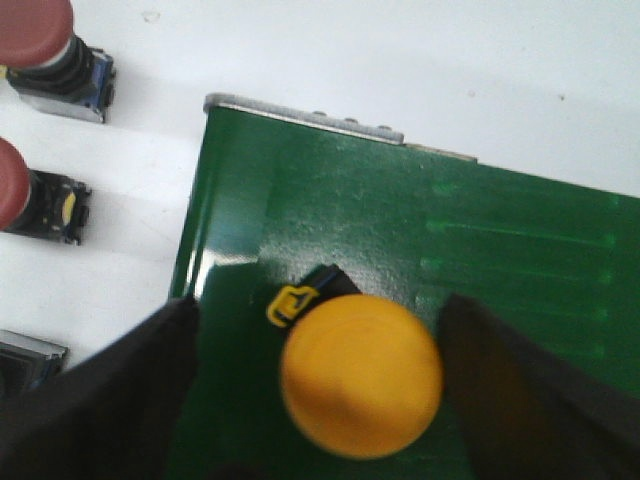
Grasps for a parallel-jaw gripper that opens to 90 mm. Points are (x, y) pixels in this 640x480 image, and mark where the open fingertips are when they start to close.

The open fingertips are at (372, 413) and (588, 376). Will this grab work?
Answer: No

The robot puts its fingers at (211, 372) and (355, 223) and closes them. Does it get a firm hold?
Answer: No

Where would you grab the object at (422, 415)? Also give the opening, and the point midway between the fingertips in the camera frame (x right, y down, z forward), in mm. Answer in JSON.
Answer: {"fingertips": [[270, 434], [414, 283]], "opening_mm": 66, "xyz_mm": [8, 45, 159]}

